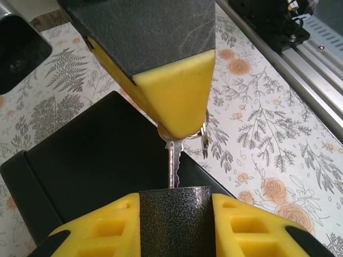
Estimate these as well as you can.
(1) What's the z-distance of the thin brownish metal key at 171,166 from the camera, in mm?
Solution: 96 mm
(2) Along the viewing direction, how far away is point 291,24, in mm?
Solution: 396 mm
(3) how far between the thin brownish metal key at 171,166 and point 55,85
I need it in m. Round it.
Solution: 0.43 m
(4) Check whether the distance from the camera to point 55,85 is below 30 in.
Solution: Yes
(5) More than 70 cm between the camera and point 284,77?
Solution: No
